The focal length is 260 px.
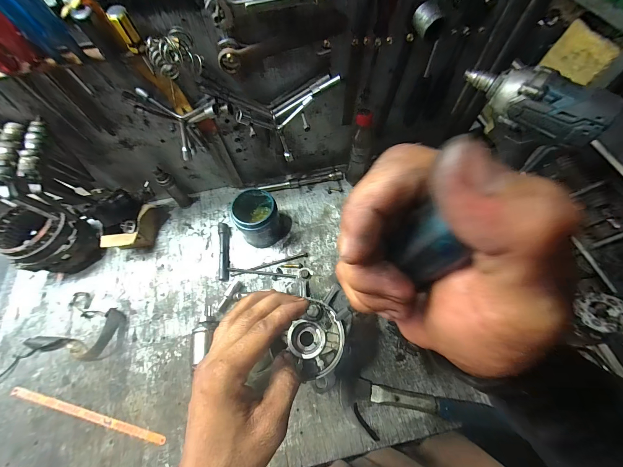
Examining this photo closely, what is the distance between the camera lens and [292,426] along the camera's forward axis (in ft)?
1.440

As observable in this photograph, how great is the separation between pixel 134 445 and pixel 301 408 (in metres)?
0.283

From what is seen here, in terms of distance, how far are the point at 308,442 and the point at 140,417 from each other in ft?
0.957

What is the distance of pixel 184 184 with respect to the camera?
63.9 centimetres

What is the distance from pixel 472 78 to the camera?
351 mm

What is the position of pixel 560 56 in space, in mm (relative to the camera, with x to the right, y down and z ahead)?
(999, -712, 1057)

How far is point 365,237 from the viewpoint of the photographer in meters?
0.102

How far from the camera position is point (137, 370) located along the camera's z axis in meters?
0.490

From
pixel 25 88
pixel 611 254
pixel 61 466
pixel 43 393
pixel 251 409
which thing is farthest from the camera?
pixel 611 254

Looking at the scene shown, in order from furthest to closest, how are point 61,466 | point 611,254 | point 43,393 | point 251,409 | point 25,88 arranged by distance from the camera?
1. point 611,254
2. point 43,393
3. point 61,466
4. point 25,88
5. point 251,409

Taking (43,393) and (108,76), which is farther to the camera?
(43,393)

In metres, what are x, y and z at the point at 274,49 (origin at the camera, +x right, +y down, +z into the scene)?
(-0.058, -0.287, 0.409)

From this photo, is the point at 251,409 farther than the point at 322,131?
No

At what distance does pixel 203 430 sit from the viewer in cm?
18.3

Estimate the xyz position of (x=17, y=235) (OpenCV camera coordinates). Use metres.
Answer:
(-0.607, 0.004, 0.541)

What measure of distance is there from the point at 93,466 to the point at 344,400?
0.423 m

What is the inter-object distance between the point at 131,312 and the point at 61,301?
0.530ft

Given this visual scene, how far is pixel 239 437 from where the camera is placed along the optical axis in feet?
0.606

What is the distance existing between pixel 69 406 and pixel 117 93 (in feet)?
1.777

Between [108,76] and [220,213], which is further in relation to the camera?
[220,213]

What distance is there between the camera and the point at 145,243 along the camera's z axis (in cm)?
58.2

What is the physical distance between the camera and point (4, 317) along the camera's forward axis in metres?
0.558

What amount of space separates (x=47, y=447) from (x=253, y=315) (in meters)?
0.536
